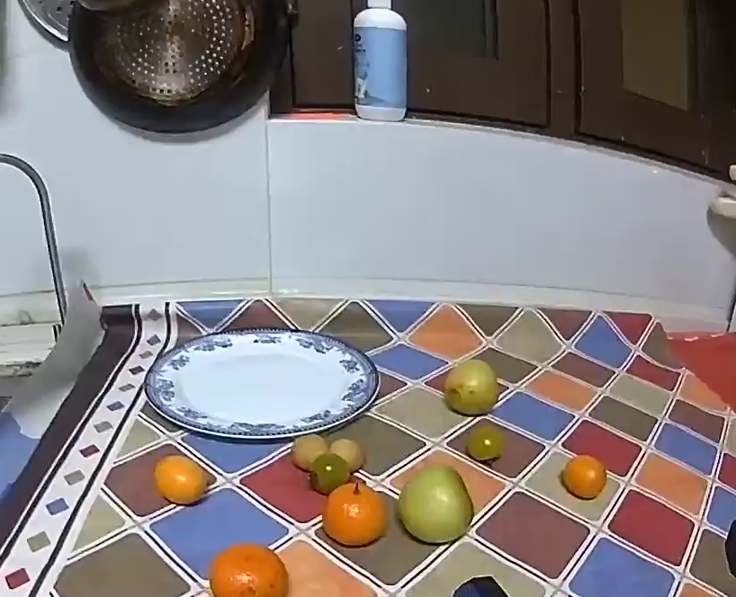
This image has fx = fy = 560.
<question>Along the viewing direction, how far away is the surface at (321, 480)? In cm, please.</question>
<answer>36.3</answer>
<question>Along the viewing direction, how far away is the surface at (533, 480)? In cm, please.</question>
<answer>40.9</answer>
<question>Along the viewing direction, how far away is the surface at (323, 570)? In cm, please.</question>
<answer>30.1</answer>
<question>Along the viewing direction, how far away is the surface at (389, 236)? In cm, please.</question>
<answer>65.3</answer>
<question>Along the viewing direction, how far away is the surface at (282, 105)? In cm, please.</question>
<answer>64.5</answer>
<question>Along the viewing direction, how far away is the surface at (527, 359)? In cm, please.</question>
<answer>63.1</answer>
